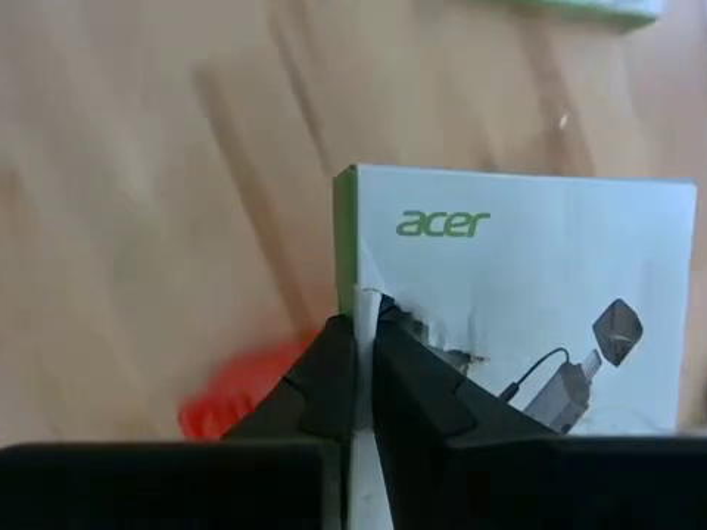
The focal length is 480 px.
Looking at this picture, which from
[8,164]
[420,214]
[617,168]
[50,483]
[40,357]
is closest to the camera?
[50,483]

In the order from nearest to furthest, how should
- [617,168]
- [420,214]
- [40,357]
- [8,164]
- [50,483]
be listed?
[50,483] < [420,214] < [8,164] < [40,357] < [617,168]

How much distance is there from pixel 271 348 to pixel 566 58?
221 mm

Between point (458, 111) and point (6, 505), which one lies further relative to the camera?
point (458, 111)

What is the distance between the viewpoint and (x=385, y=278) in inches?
4.03

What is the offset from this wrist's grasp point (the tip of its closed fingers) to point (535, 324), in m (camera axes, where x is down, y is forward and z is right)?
(-0.004, 0.005, 0.039)

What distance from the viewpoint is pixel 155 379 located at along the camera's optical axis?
245 mm

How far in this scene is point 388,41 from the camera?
0.237m

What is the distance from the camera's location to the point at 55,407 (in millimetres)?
234

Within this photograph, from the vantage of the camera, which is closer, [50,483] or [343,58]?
[50,483]

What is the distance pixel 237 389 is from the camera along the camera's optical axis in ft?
0.839

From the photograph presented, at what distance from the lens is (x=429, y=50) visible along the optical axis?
0.795 feet

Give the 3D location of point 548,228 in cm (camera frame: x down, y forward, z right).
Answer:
(-0.8, 11.2, 4.4)

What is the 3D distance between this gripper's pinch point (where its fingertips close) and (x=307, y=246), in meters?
0.145

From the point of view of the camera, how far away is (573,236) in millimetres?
114

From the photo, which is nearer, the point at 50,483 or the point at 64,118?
the point at 50,483

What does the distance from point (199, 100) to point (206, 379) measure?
0.141m

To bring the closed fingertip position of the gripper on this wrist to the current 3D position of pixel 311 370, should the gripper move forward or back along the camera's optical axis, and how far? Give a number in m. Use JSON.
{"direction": "back", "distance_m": 0.031}

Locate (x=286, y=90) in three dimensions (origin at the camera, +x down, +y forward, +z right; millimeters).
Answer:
(-84, 229, -32)

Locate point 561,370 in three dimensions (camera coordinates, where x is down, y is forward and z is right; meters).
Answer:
(0.025, 0.118, 0.050)

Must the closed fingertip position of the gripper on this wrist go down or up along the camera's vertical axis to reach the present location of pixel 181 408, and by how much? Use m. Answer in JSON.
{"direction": "down", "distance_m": 0.059}

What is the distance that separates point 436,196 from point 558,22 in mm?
208

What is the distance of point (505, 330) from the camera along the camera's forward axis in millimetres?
112

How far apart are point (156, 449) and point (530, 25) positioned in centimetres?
27.8

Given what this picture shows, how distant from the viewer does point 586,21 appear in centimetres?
25.9
